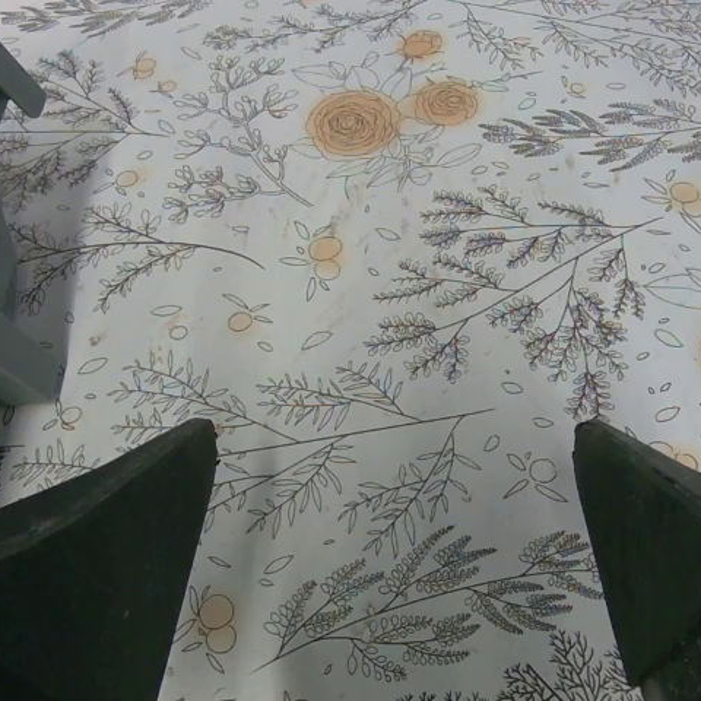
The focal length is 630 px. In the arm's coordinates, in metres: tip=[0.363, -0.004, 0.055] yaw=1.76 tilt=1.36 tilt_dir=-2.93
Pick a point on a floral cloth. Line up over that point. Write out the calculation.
Floral cloth: at (418, 230)
Spot straight below the gripper: (405, 495)
Offset right in the picture: about 0.005 m
Offset up in the picture: about 0.102 m
Picture right, in the arm's axes = (cos(yaw), sin(yaw)) = (cos(1.76), sin(1.76)) = (-0.188, 0.982)
Picture up, in the arm's axes = (-sin(yaw), cos(yaw)) = (-0.982, -0.188)
Move = offset right * picture right + offset up * picture up = 0.005 * (-0.188, 0.982) + 0.102 * (-0.982, -0.188) = (-0.101, -0.014) m
Goal = tip + move = (0.363, -0.004) + (-0.101, -0.014) = (0.262, -0.018) m
Length of the move = sqrt((-0.101)^2 + (-0.014)^2) = 0.102 m
Lined up to begin with (within 0.02 m)? 0.102 >= 0.02, so no
